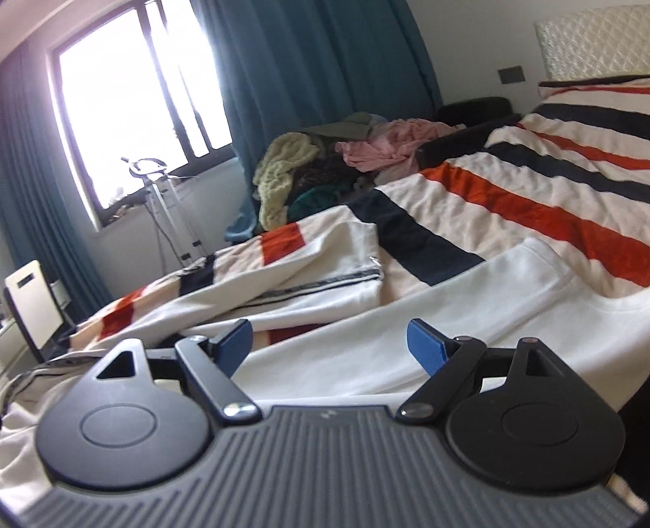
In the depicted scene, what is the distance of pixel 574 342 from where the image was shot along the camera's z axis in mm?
189

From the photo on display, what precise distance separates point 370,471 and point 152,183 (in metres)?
1.624

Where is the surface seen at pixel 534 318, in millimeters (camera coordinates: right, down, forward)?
(192, 60, 234)

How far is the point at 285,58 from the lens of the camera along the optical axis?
4.898 ft

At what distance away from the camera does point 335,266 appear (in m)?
0.484

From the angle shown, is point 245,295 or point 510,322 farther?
point 245,295

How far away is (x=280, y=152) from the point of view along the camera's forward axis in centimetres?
148.7

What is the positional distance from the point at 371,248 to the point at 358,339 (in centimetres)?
20.3

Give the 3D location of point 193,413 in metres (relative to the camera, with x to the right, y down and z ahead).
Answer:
(-0.029, 0.033, 0.052)

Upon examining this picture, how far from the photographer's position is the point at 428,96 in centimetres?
178.7

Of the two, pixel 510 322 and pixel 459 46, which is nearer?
pixel 510 322

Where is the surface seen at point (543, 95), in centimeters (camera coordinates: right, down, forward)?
(86.6, -65.0, 87.5)

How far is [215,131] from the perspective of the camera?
5.535ft

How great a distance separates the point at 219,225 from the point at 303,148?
671mm

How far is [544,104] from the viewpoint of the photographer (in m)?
0.769

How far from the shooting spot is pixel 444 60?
5.199 feet

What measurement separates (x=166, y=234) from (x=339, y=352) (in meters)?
1.569

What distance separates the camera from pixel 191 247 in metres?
1.614

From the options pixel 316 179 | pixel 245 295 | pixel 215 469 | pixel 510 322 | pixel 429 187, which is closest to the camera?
pixel 215 469

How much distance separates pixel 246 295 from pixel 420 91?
1891mm

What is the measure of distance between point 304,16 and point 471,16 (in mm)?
994

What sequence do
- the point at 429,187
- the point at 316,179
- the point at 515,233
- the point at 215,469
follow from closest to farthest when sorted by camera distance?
the point at 215,469
the point at 515,233
the point at 429,187
the point at 316,179

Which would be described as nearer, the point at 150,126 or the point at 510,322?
the point at 510,322
